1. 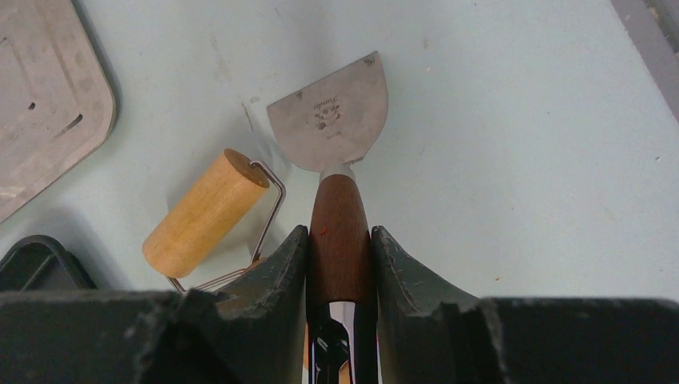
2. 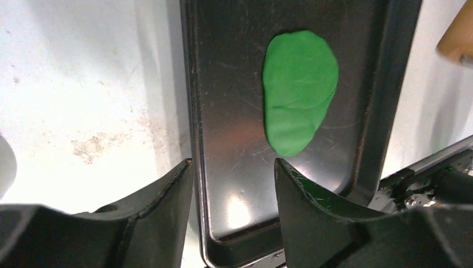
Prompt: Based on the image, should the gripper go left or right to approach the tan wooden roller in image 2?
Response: Right

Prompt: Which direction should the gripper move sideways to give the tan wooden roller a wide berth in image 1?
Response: Right

